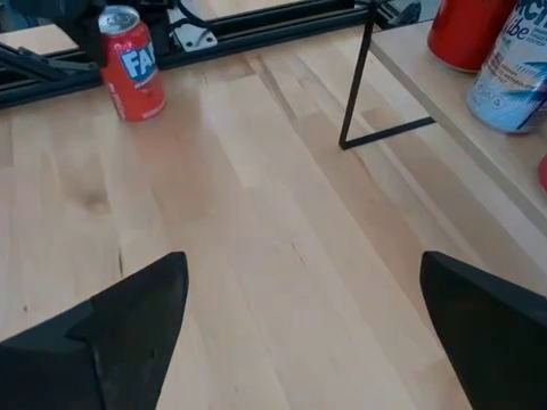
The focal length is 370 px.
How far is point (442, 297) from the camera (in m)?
0.094
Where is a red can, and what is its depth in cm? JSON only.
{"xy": [131, 78], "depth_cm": 41.7}
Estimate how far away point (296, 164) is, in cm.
43.5
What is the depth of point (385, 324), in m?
0.329
